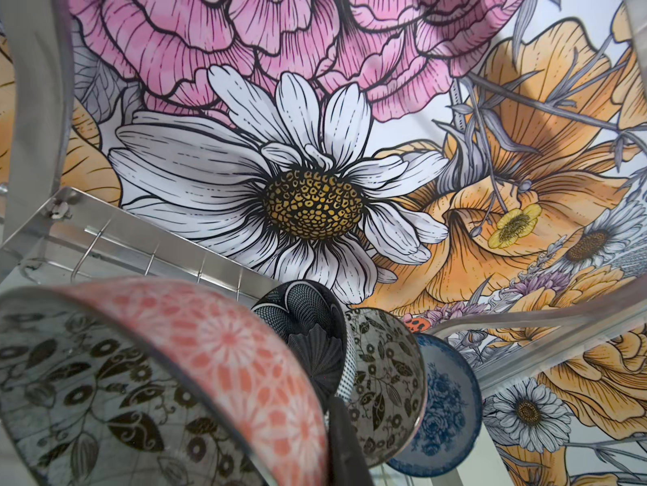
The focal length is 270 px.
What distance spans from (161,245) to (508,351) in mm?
661

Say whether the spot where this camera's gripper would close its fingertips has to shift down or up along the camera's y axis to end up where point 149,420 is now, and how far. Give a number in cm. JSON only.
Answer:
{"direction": "down", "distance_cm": 1.8}

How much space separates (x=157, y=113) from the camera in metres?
0.21

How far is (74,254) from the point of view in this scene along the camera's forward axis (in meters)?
0.20

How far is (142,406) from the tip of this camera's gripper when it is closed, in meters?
0.08

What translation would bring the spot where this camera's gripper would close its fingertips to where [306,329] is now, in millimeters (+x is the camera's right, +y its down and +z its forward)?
(-12, 15, 138)

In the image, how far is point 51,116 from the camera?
136 mm

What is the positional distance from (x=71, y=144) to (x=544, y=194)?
0.47m

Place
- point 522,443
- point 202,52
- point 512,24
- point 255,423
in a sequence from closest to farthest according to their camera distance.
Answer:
point 255,423
point 202,52
point 512,24
point 522,443

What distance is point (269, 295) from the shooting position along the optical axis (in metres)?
0.23

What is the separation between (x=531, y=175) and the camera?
0.30 m

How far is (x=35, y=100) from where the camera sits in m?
0.13

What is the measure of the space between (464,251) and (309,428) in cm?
34.7

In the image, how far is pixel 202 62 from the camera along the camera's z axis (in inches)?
7.78

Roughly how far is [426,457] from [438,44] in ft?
0.82

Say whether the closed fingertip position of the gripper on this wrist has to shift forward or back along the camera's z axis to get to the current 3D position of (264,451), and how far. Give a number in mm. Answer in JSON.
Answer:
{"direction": "back", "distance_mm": 36}

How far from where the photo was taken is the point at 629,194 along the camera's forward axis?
343 mm

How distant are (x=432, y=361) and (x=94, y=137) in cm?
36.4

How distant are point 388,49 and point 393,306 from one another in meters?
0.30

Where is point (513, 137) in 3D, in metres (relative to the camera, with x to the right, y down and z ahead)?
(0.184, -0.095, 0.272)

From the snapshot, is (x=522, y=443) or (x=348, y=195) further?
(x=522, y=443)

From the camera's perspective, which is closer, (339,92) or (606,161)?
(339,92)

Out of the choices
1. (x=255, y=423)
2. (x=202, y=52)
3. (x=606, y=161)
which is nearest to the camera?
(x=255, y=423)

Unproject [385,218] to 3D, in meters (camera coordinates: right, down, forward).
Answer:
(0.069, -0.024, 0.306)

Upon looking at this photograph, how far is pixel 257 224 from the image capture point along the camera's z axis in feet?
0.93

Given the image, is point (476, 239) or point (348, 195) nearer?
point (348, 195)

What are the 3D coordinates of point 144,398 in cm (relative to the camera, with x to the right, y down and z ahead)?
(-7.8, 6.3, 11.3)
